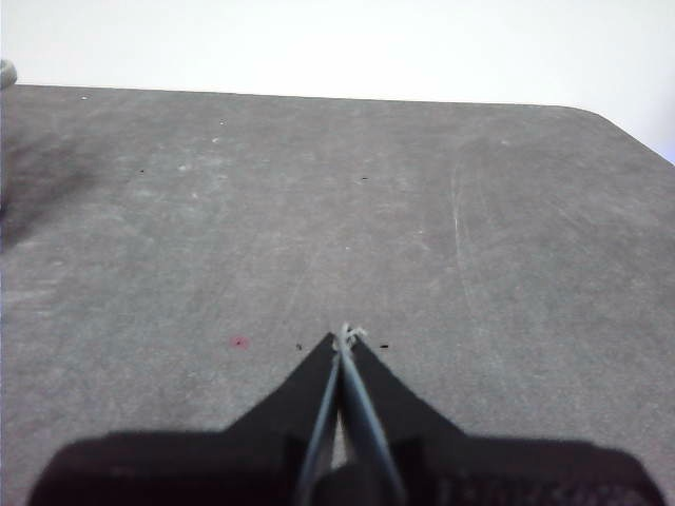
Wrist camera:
### How far off is pixel <213, 214> from pixel <242, 394> in cm? Number only.
20.0

### Depth estimate for pixel <295, 430>, please. Report lengths in cm. Number only.
7.9

### Quick one: depth of pixel <242, 394> in cm? Number only.
25.6

